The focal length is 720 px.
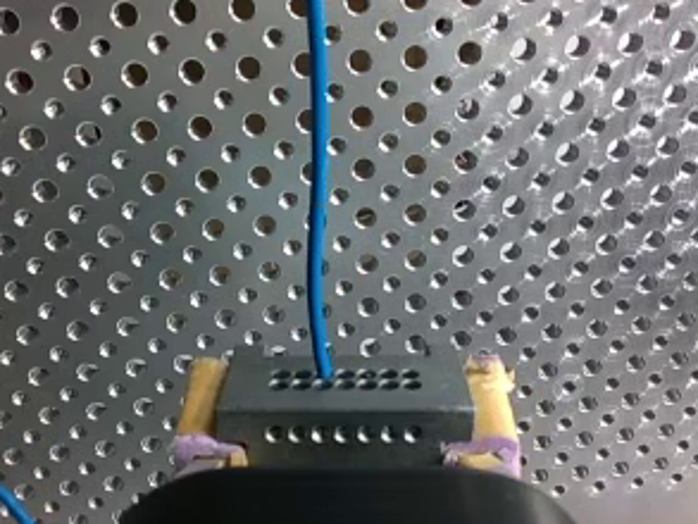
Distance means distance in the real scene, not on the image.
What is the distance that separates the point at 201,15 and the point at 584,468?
27.0cm

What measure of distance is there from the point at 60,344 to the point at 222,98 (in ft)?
0.398

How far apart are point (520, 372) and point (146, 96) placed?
196 mm

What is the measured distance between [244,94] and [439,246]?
9.8 centimetres

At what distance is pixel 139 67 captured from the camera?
0.840 feet

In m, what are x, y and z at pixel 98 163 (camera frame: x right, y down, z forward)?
(-0.092, -0.036, 0.264)

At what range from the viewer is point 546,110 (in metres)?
0.274

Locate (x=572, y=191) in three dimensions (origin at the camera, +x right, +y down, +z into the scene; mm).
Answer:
(89, -28, 288)

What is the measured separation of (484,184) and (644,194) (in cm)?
6.5

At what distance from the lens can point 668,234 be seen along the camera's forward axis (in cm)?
30.1

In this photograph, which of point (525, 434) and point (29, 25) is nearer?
point (29, 25)

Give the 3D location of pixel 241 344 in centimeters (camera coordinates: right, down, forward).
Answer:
(-4.5, 3.5, 30.0)

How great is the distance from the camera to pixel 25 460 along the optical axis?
0.312m

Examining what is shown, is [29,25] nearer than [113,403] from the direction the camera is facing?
Yes

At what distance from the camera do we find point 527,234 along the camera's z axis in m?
0.294

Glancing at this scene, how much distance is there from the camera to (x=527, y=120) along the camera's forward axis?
0.274 metres

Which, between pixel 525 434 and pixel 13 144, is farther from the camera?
pixel 525 434

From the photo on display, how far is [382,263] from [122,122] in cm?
11.3

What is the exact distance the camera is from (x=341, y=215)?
11.12 inches

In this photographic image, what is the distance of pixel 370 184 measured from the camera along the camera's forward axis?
278 millimetres

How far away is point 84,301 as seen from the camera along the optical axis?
285mm
